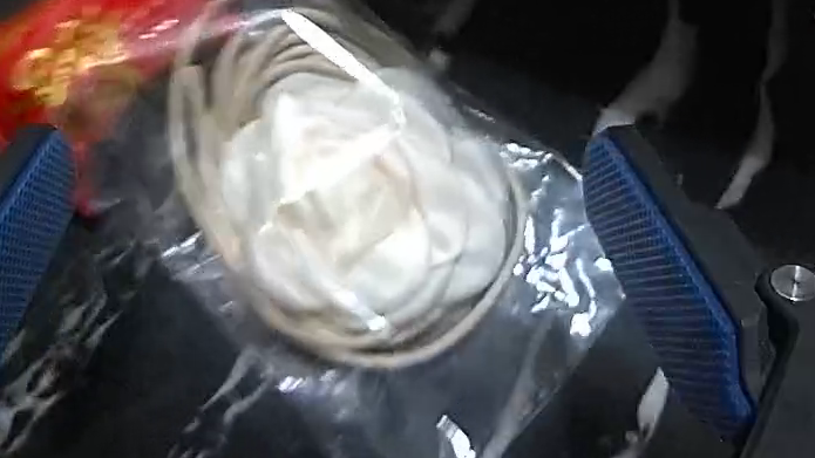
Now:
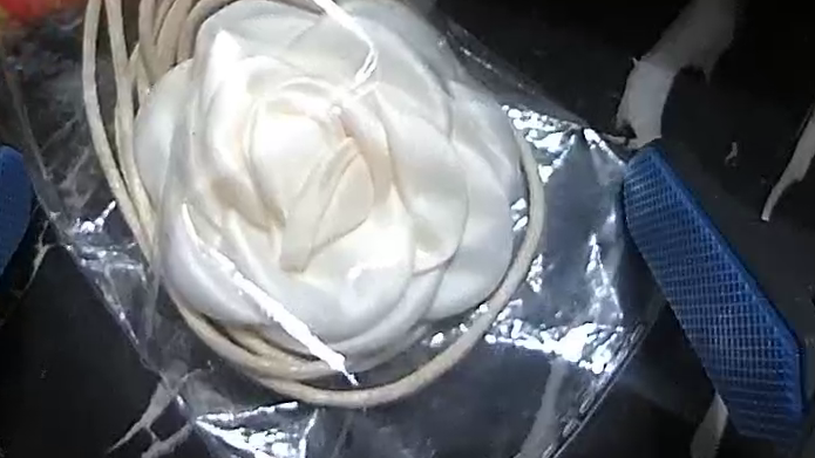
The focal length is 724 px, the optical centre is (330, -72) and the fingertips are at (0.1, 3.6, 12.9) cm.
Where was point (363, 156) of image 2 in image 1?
[391, 184]
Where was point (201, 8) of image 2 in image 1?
[262, 81]
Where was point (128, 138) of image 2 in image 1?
[212, 179]
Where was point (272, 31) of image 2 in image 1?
[319, 96]
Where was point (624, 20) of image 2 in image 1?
[594, 75]
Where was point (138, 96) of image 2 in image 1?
[218, 148]
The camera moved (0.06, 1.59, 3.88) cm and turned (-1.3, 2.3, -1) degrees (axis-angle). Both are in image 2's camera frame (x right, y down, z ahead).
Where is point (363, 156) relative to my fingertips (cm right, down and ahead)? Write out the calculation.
Same point in image 1: (391, 184)
Lens distortion: too large to triangulate
Depth by eye ≈ 10.0 cm
Right of the camera ≈ 0.5 cm
Down from the camera ≈ 3.3 cm
Offset = (right, down, depth) - fingertips = (0.5, 3.3, 10.0) - (0.1, 3.6, 12.9) = (0.4, -0.3, -2.9) cm
Between the fingers? maybe
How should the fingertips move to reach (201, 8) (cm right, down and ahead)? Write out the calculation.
Same point in image 1: (262, 81)
Lens distortion: small
Without the rotation = (262, 81) rotated by (1.3, -2.3, 1) degrees = (230, 63)
Shift in y = 63 - 8 = 55 px
Pixels from centre = 63 - (-72) = 135 px
Depth = (focal length * move down - pixels from centre * move ahead) / shift = (724 * 1.59 - 135 * 3.88) / 55 = (1151.16 - 523.8) / 55 = 627.36 / 55 = 11.4 cm
Right of the camera = (x - centre x) * depth / focal length = (201 - 330) * 11.4 / 724 = -2.0 cm
Down from the camera = (y - centre y) * depth / focal length = (8 - (-72)) * 11.4 / 724 = 1.3 cm
Offset = (right, down, depth) - fingertips = (-2.0, 1.3, 11.4) - (0.1, 3.6, 12.9) = (-2.1, -2.3, -1.5) cm
Between the fingers? no
